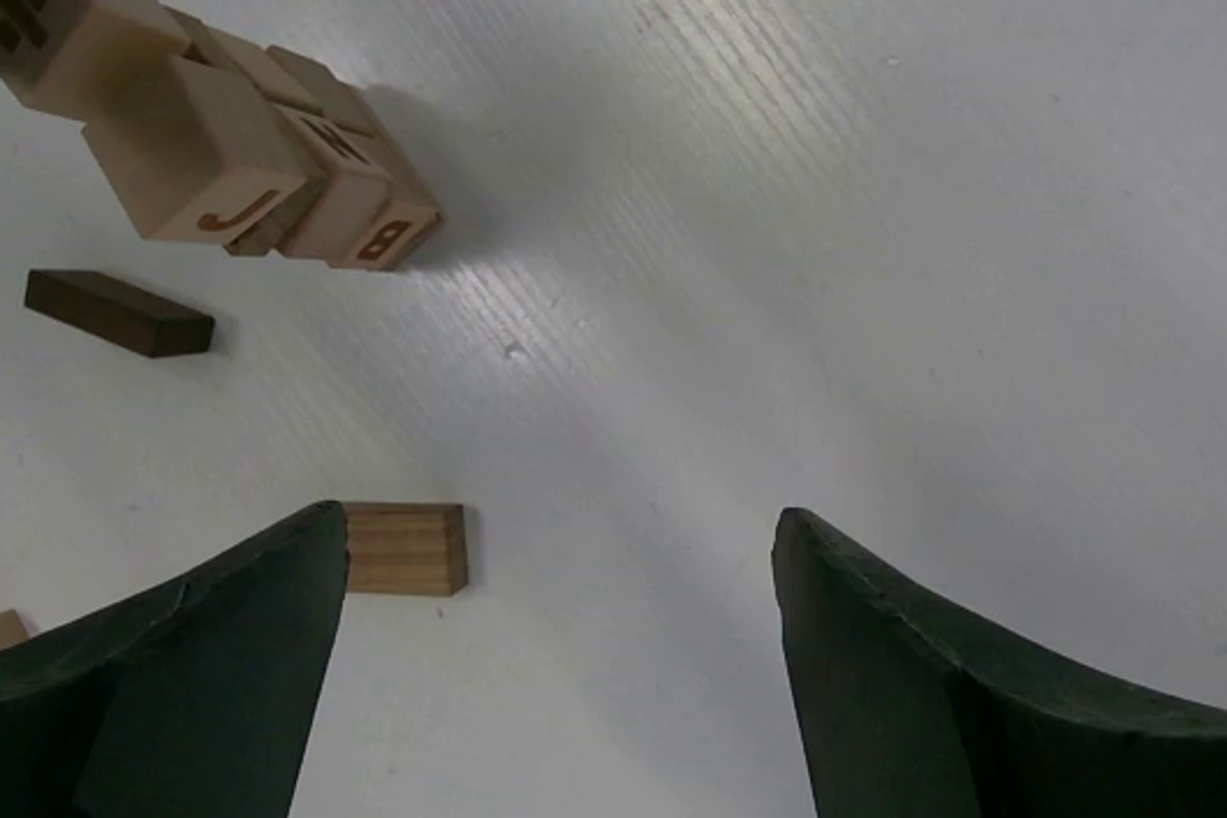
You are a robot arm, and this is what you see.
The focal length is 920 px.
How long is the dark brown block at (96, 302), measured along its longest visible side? about 6.7cm
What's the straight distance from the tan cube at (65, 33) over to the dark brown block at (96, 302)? about 15.0cm
